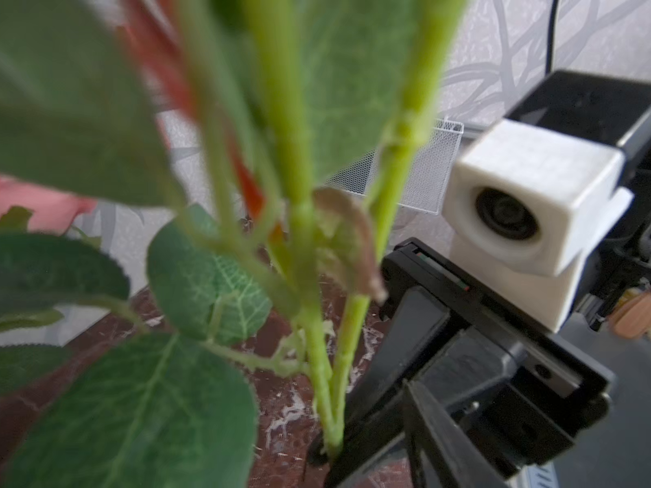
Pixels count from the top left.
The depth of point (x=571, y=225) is 2.6 in.
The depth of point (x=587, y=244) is 3.2 in.
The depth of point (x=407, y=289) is 5.6 in.
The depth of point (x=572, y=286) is 4.1 in.
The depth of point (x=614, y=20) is 19.2 in.
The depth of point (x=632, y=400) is 20.8 in.
